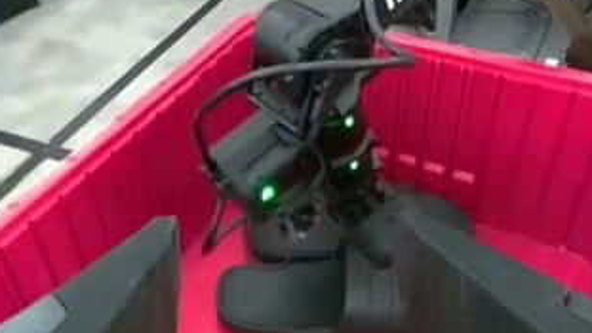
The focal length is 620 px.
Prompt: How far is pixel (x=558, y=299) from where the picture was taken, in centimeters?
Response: It's 7.5 cm away.

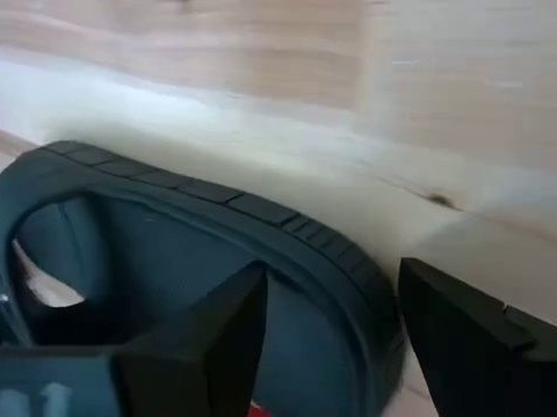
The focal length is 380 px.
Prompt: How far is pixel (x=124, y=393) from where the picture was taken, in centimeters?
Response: It's 3.7 cm away.

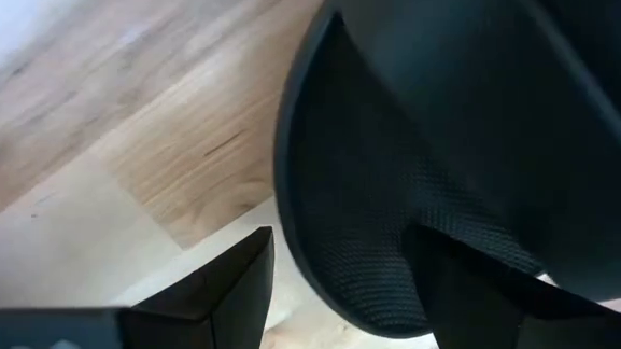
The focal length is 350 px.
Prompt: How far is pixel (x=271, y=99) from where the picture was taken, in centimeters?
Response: It's 11.3 cm away.

